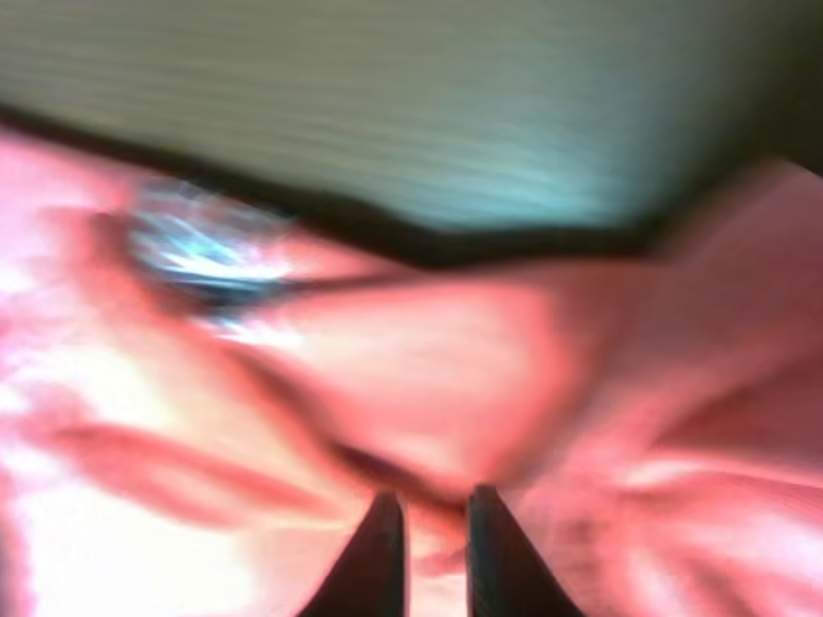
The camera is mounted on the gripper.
1. How far should I advance the hand so its fingertips are level with the red cloth at (723, 403), in cm?
4.3 cm
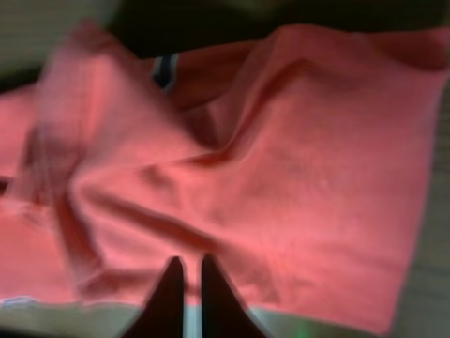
2. How far should I advance the hand so its fingertips are level with the red cloth at (259, 167), in cm?
6.0 cm
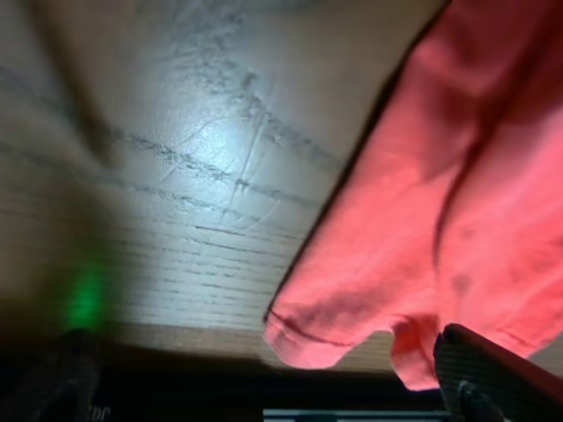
3. How far should I advance the hand so its fingertips are level with the red cloth at (482, 239), in cm?
5.4 cm
